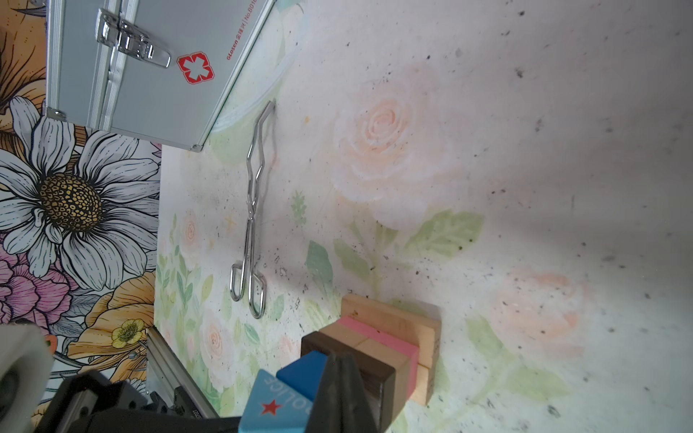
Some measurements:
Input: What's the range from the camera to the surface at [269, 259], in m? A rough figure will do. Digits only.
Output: 0.28
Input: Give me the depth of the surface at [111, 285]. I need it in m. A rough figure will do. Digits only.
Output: 0.52
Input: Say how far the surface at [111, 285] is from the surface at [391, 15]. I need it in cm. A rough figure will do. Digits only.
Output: 68
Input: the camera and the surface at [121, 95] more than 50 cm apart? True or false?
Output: False
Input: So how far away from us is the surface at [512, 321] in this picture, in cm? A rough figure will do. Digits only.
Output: 14
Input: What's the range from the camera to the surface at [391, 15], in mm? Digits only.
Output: 185
